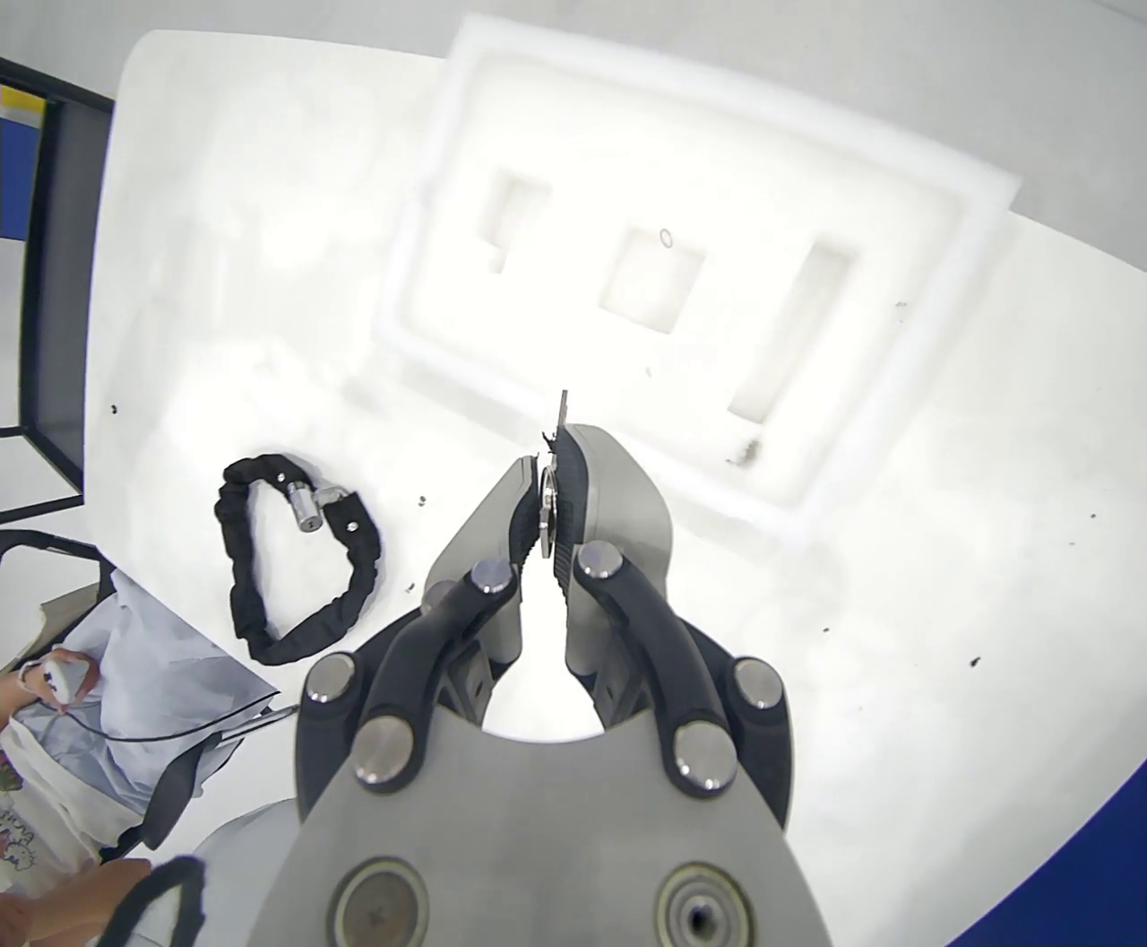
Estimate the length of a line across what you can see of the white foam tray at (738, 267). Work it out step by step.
Actual span ≈ 31.5 cm
Edge pixels: (420, 179), (927, 365)
Span in the image = √((927 − 420)² + (365 − 179)²) = 540 px
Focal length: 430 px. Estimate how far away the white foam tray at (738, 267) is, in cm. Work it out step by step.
Distance = focal length × actual span ÷ span in the image = 430 × 31.5 ÷ 540 = 25.1 cm
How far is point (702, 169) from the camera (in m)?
0.224
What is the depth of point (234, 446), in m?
0.408
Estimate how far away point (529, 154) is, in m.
0.250
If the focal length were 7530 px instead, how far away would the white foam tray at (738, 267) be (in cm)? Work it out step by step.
Distance = focal length × actual span ÷ span in the image = 7530 × 31.5 ÷ 540 = 439.2 cm
